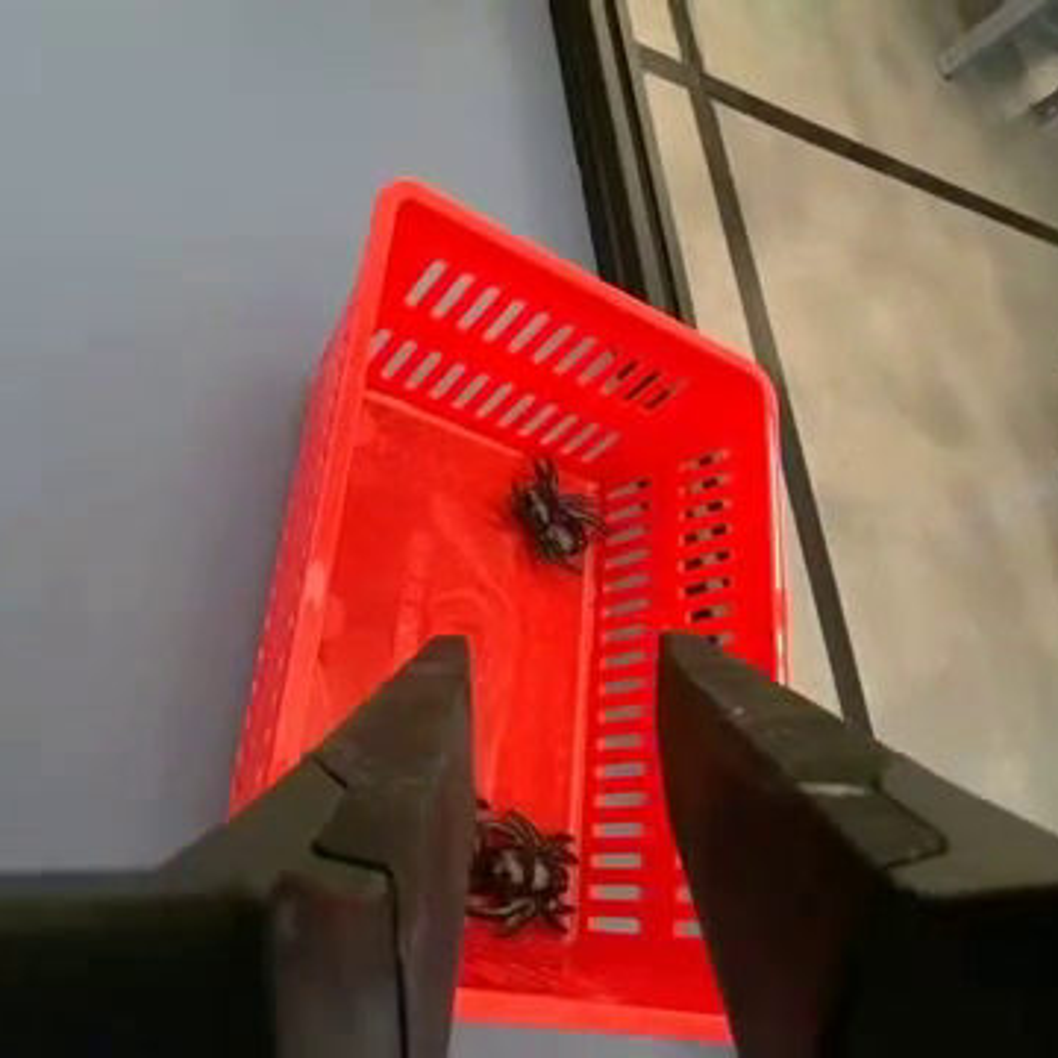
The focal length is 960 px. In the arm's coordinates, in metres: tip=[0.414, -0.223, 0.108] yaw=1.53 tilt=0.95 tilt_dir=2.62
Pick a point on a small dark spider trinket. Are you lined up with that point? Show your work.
Small dark spider trinket: at (518, 862)
Going straight down, the gripper lands at: (226, 813)
Gap right in the image ≈ 0.066 m
Gap up in the image ≈ -0.005 m
Image right, in the arm's axes = (cos(yaw), sin(yaw)) = (cos(1.53), sin(1.53)) = (0.041, 0.999)
Image up, in the arm's axes = (-sin(yaw), cos(yaw)) = (-0.999, 0.041)
Move = gap right × image right + gap up × image up = 0.066 × (0.041, 0.999) + (-0.005) × (-0.999, 0.041) = (0.008, 0.066) m
Goal = tip + move = (0.414, -0.223) + (0.008, 0.066) = (0.422, -0.157) m
Distance to move = √(0.008² + 0.066²) = 0.066 m
Lined up (within 0.02 m)? 0.066 ≥ 0.02, so no
